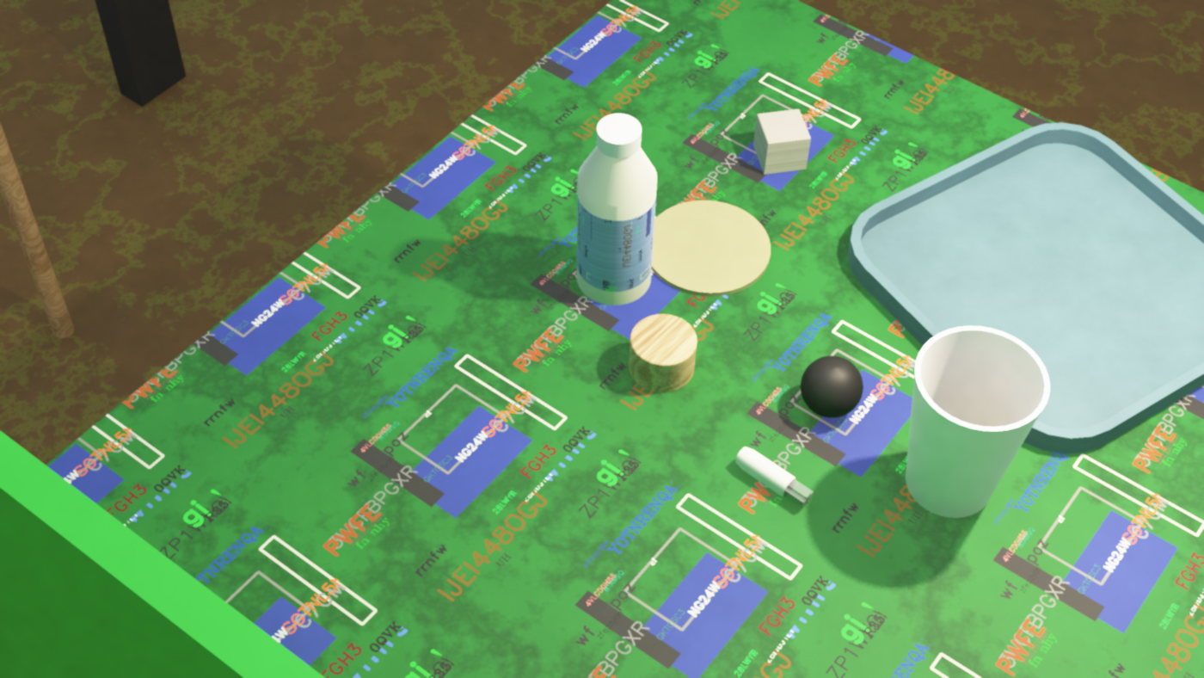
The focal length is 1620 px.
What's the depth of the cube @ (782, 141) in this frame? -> 49.3 in
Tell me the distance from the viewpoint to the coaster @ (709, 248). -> 48.0 in
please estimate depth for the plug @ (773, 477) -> 42.3 in
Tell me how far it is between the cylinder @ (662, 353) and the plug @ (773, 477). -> 4.6 in
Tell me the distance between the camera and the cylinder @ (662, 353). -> 44.1 in
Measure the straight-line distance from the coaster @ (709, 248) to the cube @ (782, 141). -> 4.2 in
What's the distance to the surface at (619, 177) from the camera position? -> 43.3 in
